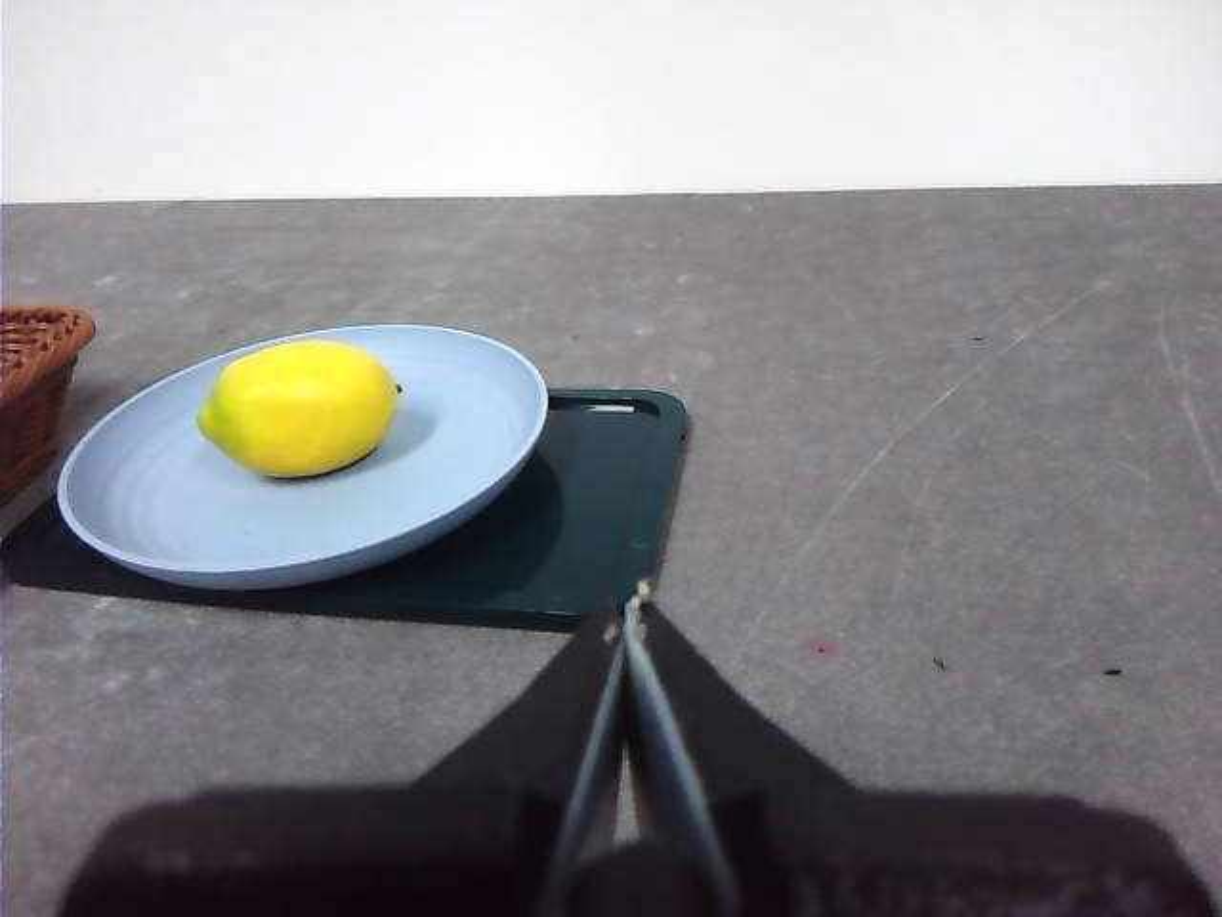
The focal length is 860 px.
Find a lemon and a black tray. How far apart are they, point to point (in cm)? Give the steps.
Lemon: at (298, 407), depth ~ 34.0 cm
Black tray: at (592, 509), depth ~ 35.2 cm
Difference in the image plane ~ 12.2 cm
Depth difference = 35.2 - 34.0 = 1.2 cm
Straight-line distance = sqrt(difference in the image plane**2 + depth difference**2) = sqrt(12.2**2 + 1.2**2) = 12.3 cm
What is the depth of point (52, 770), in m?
0.26
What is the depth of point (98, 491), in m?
0.35
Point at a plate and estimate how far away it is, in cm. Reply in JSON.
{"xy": [438, 470], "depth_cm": 37.3}
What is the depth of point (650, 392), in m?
0.42
